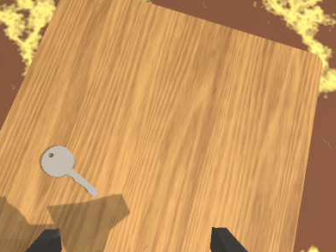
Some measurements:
vertical aim offset for the key @ (64, 167), gripper frame (inches) = up: 0.3
the key @ (64, 167) z distance from camera (inches) = 9.8
TCP lateral offset to the key @ (64, 167) (inches) = left: 2.3
